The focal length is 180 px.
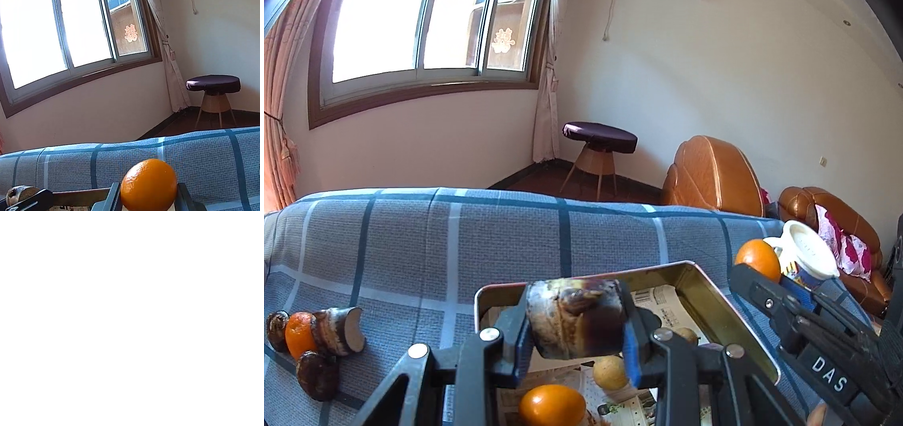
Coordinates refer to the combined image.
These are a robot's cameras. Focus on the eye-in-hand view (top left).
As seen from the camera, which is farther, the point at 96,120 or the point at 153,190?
the point at 96,120

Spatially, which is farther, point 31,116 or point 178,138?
point 31,116

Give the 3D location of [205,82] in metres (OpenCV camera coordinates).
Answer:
(0.773, -0.270, 1.704)

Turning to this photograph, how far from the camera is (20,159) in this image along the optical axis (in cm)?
32.3

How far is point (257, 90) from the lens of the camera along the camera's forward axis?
1781mm

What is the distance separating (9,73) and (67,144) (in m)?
0.724

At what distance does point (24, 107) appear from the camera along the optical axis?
107.6 centimetres

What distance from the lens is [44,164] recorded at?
0.289 m

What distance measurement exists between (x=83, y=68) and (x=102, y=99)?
13.26 inches

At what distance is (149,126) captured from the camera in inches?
80.56

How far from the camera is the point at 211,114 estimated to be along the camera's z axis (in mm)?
1940

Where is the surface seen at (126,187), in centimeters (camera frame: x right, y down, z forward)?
(-0.3, 5.1, 10.1)

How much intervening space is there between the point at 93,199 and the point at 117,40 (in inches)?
72.14

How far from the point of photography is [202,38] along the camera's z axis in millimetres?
2066

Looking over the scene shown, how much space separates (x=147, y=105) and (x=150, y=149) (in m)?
1.786

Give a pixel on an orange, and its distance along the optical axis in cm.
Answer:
(149, 188), 9.5 cm

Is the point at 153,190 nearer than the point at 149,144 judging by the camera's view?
Yes

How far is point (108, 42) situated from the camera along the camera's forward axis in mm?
1741
